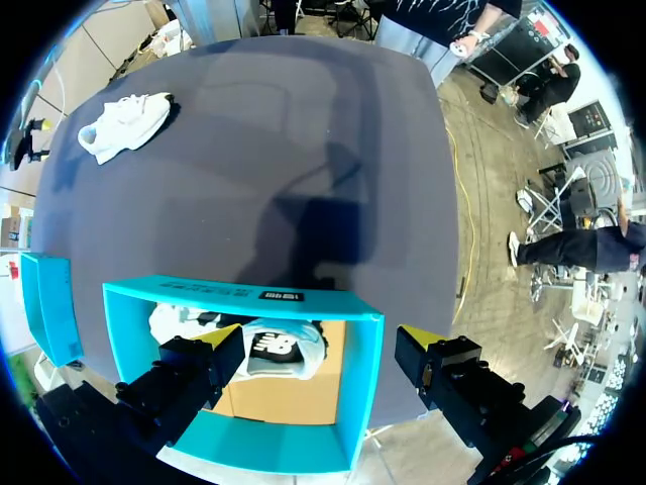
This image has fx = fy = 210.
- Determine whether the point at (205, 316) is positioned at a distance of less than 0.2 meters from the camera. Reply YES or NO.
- NO.
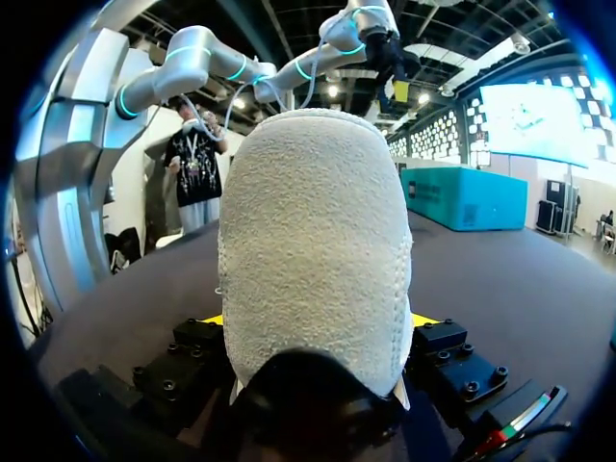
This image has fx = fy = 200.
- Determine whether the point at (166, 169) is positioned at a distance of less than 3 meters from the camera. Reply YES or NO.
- YES.
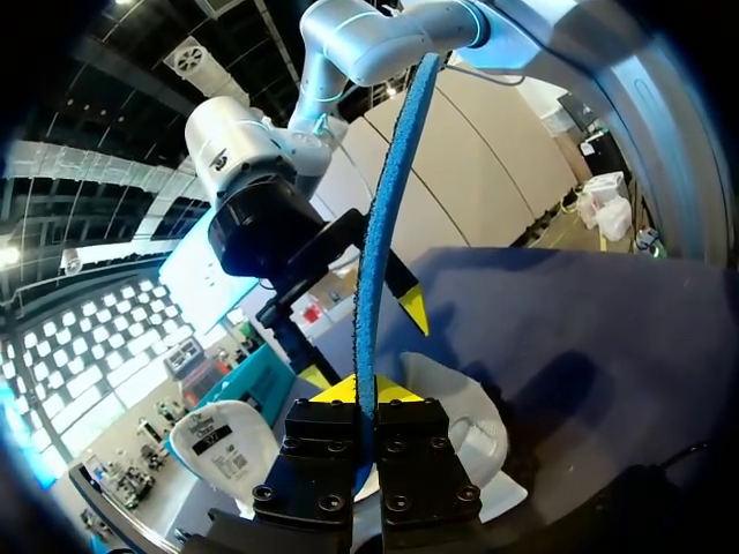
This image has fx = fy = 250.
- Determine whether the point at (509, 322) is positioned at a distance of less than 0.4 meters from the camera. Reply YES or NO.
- YES.
